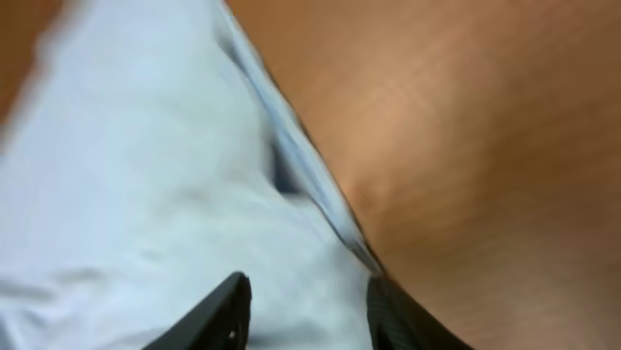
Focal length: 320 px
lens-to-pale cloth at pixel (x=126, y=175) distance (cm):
22.6
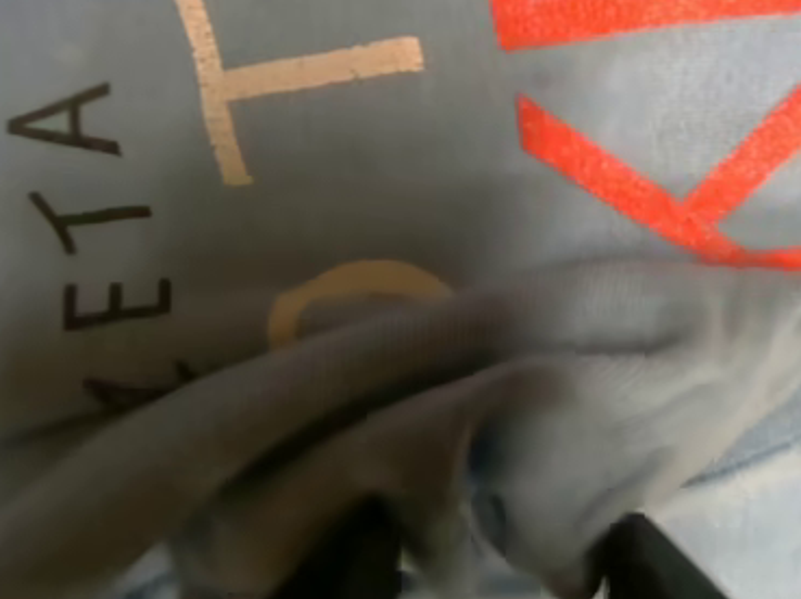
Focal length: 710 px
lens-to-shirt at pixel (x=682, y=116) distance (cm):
11.1
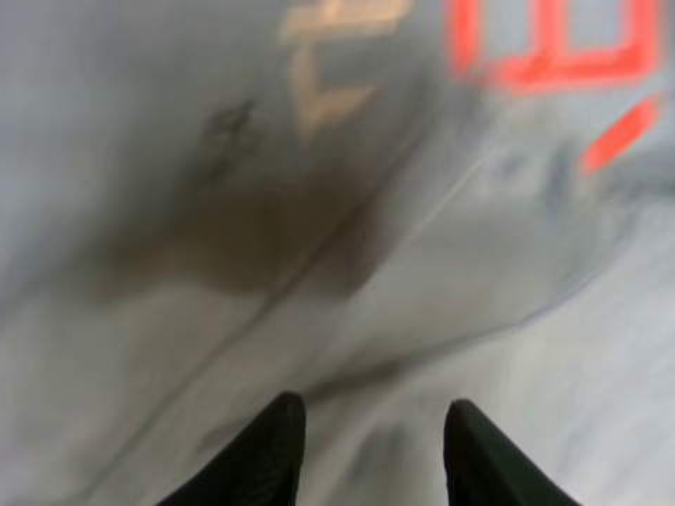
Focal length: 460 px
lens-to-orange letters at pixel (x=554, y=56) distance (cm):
12.8
